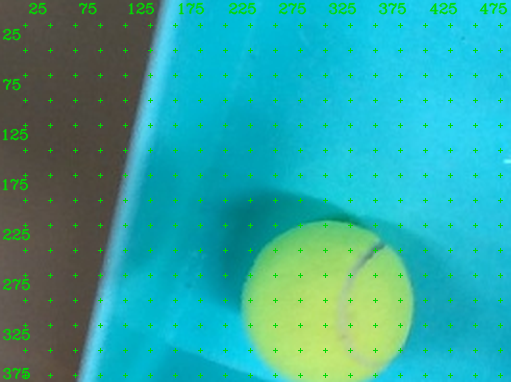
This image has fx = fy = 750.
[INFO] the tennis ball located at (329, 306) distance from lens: 272 mm.
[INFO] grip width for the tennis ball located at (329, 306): 64 mm.
